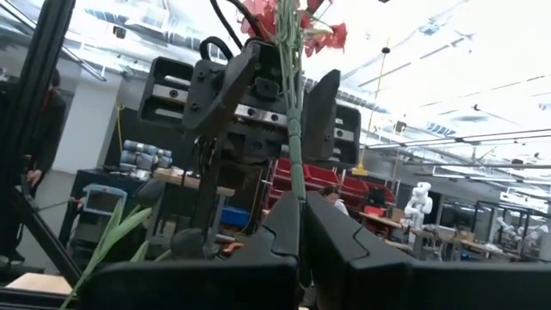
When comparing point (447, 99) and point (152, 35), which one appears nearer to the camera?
point (152, 35)

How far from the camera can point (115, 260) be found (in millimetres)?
2492

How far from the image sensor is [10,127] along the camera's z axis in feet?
1.651

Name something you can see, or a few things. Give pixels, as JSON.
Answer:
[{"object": "red bloom", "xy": [337, 36]}]

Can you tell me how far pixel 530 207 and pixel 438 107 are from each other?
2.328 metres

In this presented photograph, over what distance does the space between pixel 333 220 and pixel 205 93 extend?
0.157 m

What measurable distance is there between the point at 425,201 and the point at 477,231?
2.408m

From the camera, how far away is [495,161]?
193.38 inches

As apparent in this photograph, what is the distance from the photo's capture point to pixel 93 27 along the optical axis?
3.975 meters

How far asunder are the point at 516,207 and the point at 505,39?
10.958 ft

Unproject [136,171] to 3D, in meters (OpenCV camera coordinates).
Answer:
(-1.279, 0.141, 2.515)

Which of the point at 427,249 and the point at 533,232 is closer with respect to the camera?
the point at 427,249

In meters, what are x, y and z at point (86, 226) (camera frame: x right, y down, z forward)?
(-1.637, 0.599, 2.363)

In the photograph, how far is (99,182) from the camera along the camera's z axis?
93.13 inches

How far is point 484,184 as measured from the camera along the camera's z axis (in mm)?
5039

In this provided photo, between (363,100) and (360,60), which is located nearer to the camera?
(360,60)

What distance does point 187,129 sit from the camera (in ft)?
0.640

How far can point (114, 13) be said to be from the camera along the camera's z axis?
3.534 meters
